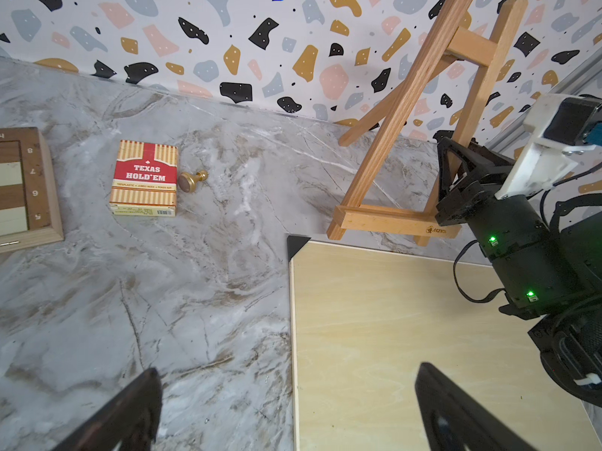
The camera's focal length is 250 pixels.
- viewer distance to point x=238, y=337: 265mm
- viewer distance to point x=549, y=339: 236mm
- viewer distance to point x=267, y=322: 283mm
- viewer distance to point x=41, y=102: 311mm
